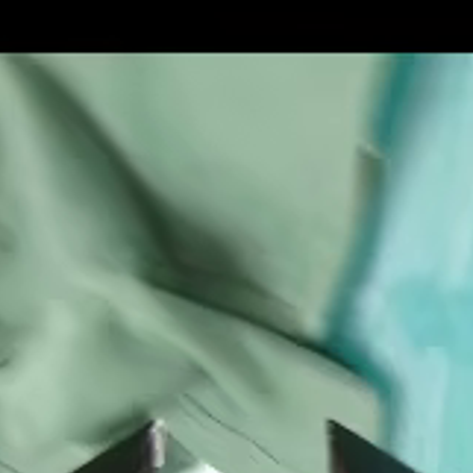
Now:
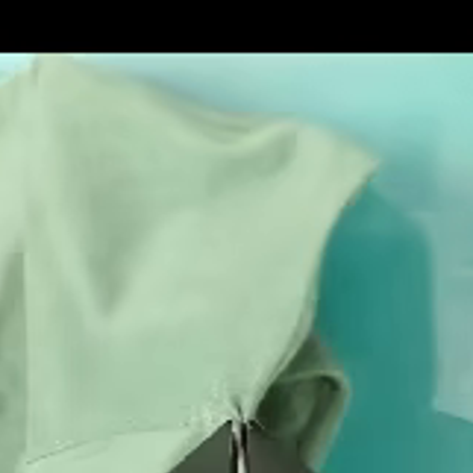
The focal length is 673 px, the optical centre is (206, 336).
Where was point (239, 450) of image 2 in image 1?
on the gripper
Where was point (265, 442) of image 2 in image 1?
on the gripper
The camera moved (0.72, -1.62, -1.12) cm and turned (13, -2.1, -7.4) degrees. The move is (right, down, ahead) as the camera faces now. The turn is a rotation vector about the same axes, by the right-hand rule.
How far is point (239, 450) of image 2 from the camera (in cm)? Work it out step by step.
In image 1: it moves with the camera, so can't triangulate
Estimated depth ≈ 14.7 cm
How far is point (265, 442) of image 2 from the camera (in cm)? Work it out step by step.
In image 1: it moves with the camera, so can't triangulate
Estimated depth ≈ 15.1 cm
